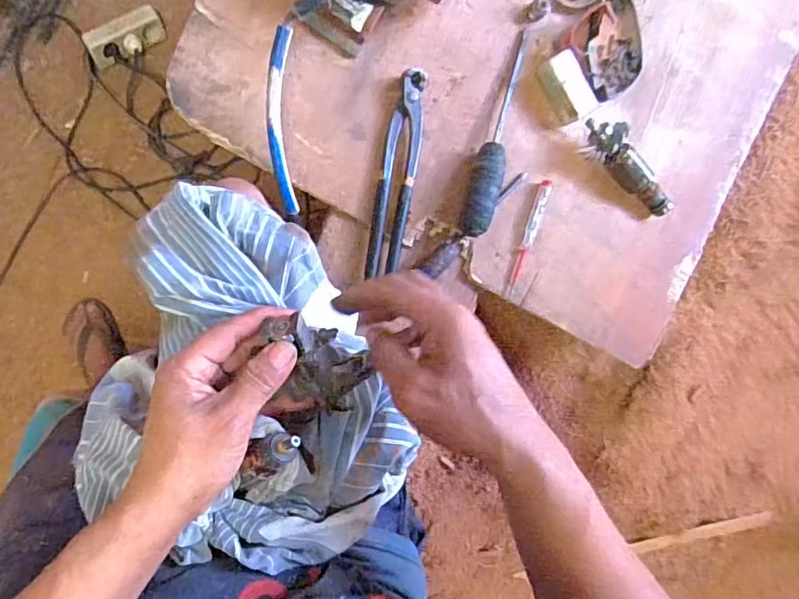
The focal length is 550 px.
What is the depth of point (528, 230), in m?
0.616
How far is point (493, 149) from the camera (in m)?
0.580
